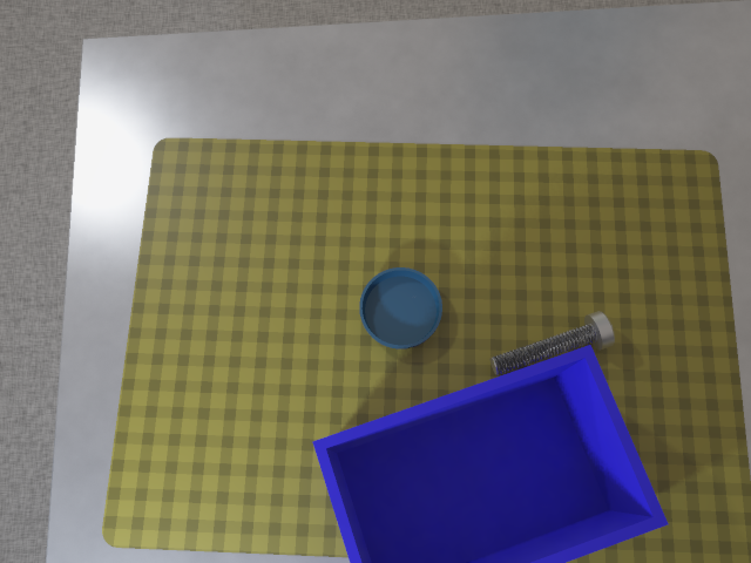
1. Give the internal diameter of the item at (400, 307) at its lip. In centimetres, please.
8.0 centimeters
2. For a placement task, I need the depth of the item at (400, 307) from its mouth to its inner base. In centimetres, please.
1.5 centimeters
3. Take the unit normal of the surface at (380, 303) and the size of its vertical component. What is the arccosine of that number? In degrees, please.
0°
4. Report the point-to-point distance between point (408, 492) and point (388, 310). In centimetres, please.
18.5 centimeters
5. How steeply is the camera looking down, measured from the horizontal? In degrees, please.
74°
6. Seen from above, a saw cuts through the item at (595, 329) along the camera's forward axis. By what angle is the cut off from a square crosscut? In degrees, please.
18°
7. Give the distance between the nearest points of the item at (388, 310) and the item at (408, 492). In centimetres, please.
6.6 centimeters
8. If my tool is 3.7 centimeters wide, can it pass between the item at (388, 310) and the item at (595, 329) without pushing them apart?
yep
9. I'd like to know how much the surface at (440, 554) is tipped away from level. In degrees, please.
0°
